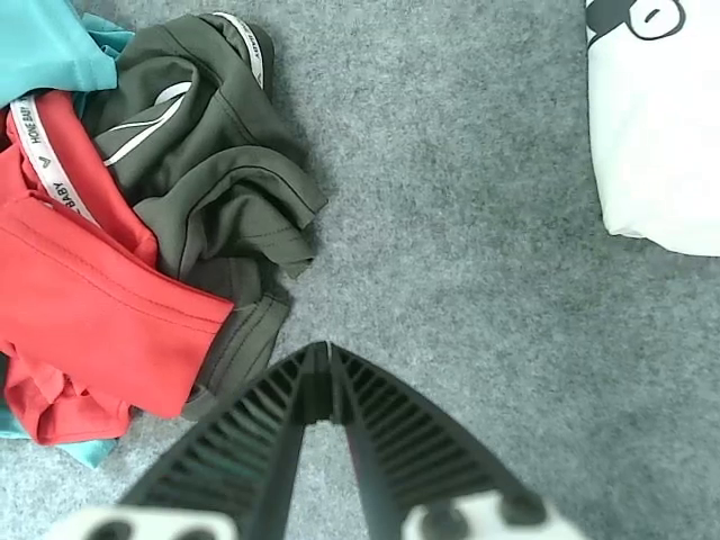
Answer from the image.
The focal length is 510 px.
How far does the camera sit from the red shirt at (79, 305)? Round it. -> Around 8 in.
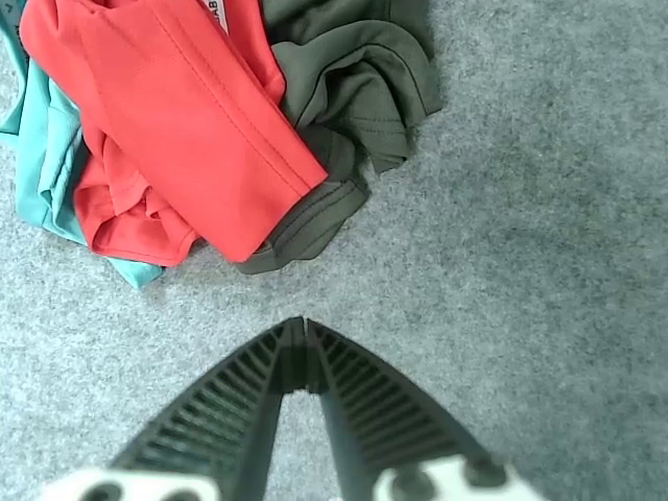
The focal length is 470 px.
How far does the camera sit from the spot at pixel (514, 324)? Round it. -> Around 10 in.
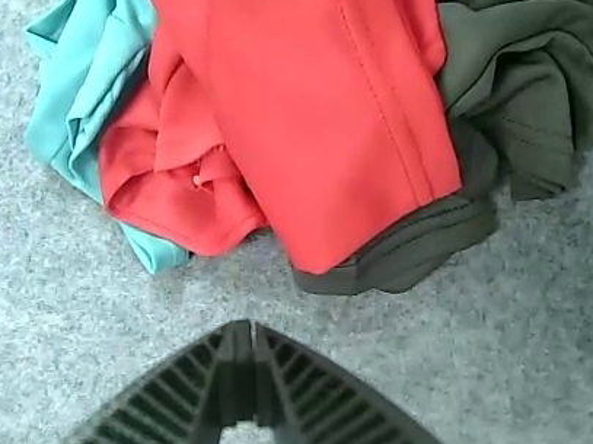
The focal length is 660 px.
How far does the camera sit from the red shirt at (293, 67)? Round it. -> Around 7 in.
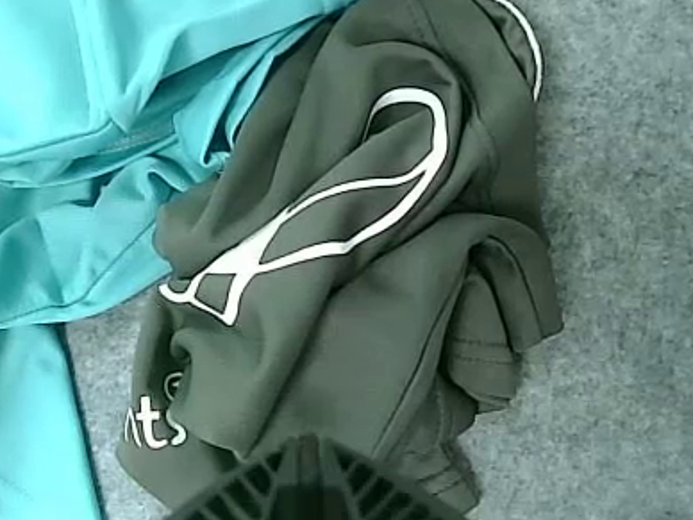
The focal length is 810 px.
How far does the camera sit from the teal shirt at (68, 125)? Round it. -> Around 9 in.
